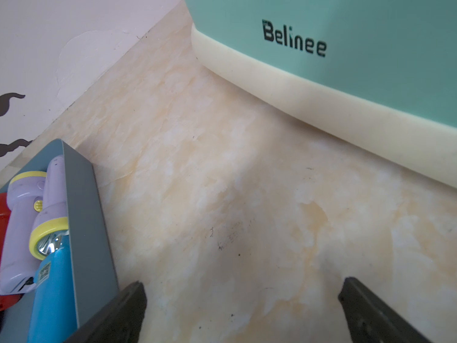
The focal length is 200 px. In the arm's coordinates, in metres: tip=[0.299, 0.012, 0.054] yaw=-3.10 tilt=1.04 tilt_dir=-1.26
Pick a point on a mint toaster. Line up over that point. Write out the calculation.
Mint toaster: pixel (402, 63)
Spot straight below the gripper: (274, 296)
Error right in the picture ≈ 0.083 m
Error up in the picture ≈ 0.081 m
Picture right, in the arm's axes = (cos(yaw), sin(yaw)) = (cos(-3.10), sin(-3.10)) = (-0.999, -0.042)
Picture up, in the arm's axes = (-sin(yaw), cos(yaw)) = (0.042, -0.999)
Move = error right · picture right + error up · picture up = 0.083 · (-0.999, -0.042) + 0.081 · (0.042, -0.999) = (-0.080, -0.084) m
Target = tip + move = (0.299, 0.012) + (-0.080, -0.084) = (0.219, -0.072) m
Distance to move = √((-0.080)² + (-0.084)²) = 0.116 m
Lined up already (within 0.02 m)? 0.116 ≥ 0.02, so no
